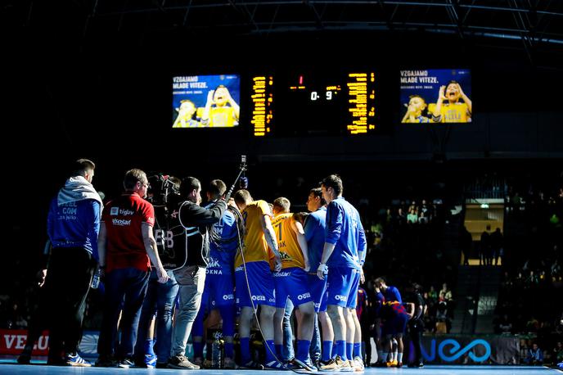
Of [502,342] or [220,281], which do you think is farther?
[502,342]

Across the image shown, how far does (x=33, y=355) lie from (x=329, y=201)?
8.84m

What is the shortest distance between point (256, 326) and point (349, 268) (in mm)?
3342

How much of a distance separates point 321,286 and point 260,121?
10153 mm

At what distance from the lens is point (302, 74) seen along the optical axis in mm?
18672

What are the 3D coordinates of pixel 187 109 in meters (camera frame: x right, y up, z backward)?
(-2.48, 2.07, -20.52)

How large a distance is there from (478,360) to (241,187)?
9.63 metres

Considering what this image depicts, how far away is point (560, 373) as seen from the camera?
9984mm

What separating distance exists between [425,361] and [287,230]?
29.2 ft

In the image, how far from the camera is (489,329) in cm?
2183

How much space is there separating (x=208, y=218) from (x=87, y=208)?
1270 millimetres

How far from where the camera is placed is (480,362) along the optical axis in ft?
56.7

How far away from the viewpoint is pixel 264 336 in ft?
29.0

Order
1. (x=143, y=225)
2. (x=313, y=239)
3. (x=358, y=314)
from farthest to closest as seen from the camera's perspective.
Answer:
(x=358, y=314), (x=313, y=239), (x=143, y=225)

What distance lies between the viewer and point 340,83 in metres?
18.4

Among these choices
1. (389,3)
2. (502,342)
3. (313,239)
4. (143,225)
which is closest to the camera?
(143,225)

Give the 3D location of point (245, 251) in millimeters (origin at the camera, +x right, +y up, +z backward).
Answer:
(-426, -769, -9273)

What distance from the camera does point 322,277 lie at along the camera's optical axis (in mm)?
8883

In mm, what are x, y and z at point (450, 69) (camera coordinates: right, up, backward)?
(4280, 2995, -19625)

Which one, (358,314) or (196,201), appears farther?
(358,314)

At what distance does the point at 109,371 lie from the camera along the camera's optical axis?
711 centimetres

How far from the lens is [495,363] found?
56.5 feet

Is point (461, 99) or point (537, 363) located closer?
point (537, 363)
